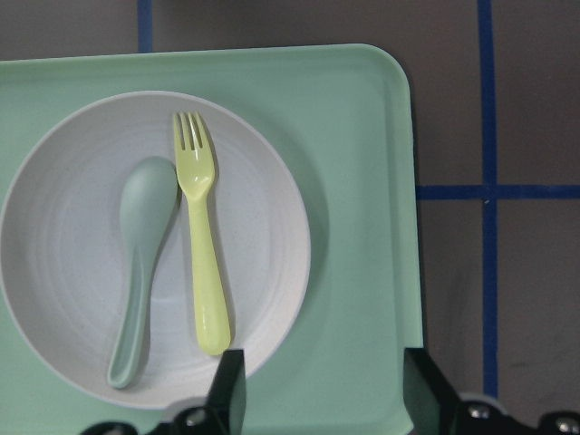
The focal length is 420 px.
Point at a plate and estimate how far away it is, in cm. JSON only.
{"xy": [65, 276], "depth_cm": 28.7}
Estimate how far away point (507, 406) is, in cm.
28.6
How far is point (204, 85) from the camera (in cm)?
29.1
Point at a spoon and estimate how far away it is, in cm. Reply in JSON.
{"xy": [149, 190], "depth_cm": 27.6}
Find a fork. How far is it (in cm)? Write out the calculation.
Pixel: (194, 153)
Endpoints: (190, 112), (213, 354)
Apparent span = √((213 - 190)² + (354 - 112)²) = 243 px
Real span ≈ 16.0 cm
Distance = focal length · real span / apparent span = 420 · 16.0 / 243 = 27.7 cm
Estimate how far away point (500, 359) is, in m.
0.29
